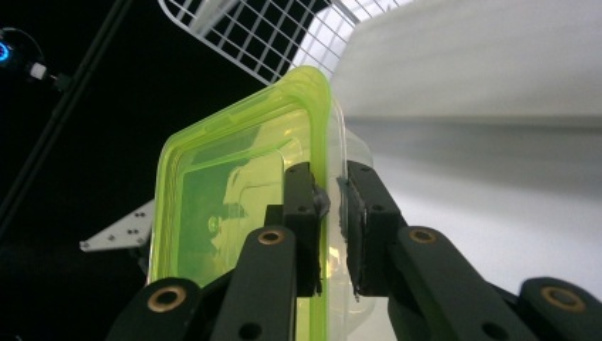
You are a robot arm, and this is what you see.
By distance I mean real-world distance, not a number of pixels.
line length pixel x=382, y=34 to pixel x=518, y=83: 20 centimetres
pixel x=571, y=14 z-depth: 21 centimetres
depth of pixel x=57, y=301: 101 centimetres
